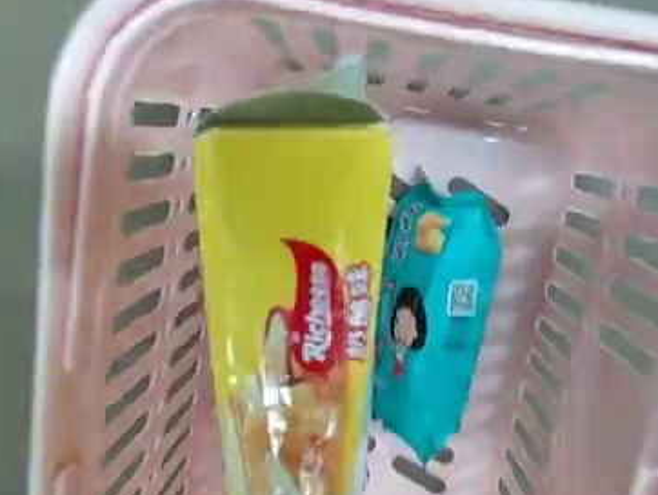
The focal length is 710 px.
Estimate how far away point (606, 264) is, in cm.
26.5
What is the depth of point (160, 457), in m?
0.309
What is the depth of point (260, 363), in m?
0.115
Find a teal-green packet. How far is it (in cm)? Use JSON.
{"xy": [433, 317], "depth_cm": 29.8}
